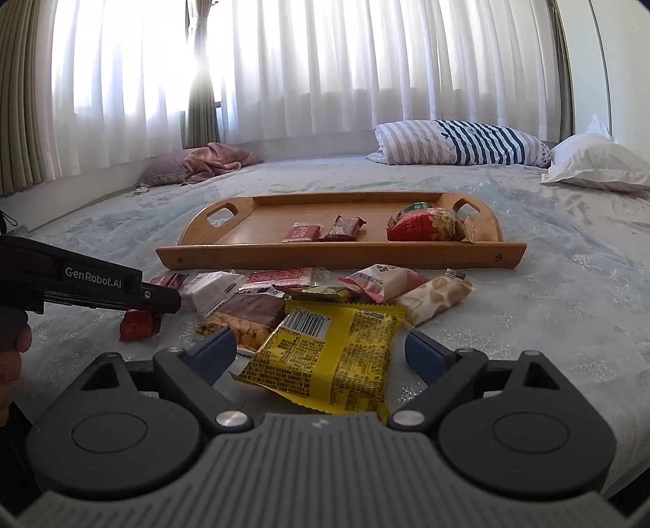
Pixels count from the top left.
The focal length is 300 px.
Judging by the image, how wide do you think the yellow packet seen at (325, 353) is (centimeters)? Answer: 6.3 cm
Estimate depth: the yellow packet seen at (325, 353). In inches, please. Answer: 5.7 in
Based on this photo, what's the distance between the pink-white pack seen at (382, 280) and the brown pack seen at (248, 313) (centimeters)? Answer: 9.2 cm
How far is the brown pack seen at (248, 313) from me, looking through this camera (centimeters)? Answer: 18.4 cm
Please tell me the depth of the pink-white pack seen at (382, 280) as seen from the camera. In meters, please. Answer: 0.204 m
